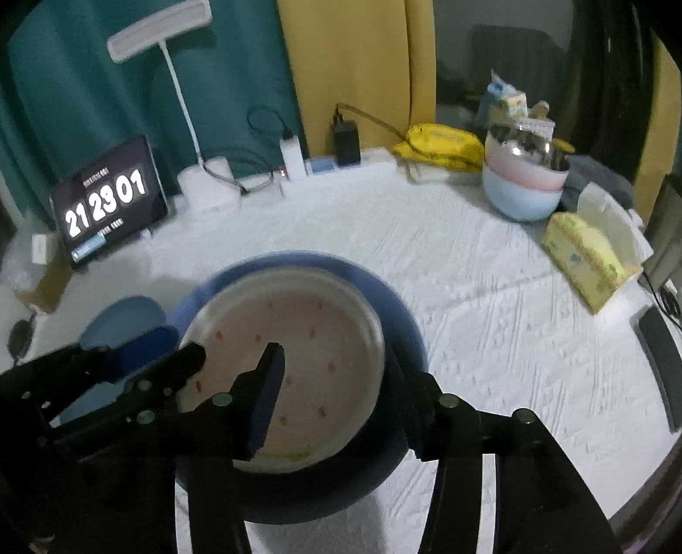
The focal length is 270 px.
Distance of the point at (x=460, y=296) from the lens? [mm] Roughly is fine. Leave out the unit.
238
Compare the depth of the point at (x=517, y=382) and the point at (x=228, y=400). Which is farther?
point at (x=517, y=382)
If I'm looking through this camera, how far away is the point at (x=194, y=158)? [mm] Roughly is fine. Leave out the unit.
395
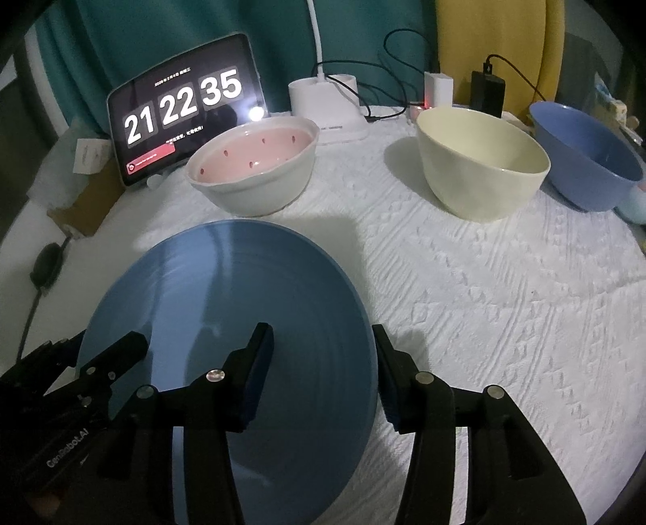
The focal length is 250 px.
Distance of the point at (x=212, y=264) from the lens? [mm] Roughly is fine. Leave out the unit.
163
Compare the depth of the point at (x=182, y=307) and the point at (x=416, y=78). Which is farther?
point at (x=416, y=78)
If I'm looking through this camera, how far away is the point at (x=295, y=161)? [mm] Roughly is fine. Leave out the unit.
160
